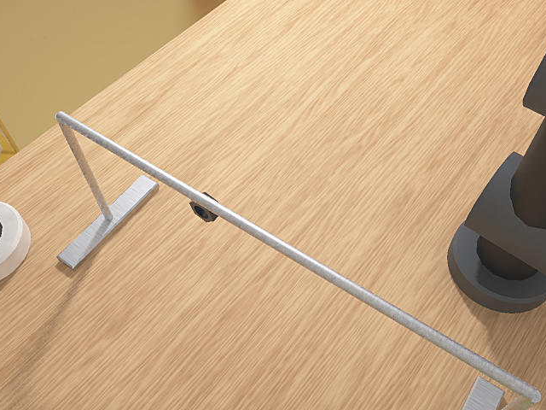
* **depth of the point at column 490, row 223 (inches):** 21.9
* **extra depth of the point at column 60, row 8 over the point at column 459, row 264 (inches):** 61.5
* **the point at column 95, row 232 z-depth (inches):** 27.2
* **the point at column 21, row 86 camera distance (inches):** 75.9
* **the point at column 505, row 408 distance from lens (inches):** 16.4
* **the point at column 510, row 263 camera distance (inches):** 23.3
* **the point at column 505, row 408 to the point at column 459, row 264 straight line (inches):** 9.2
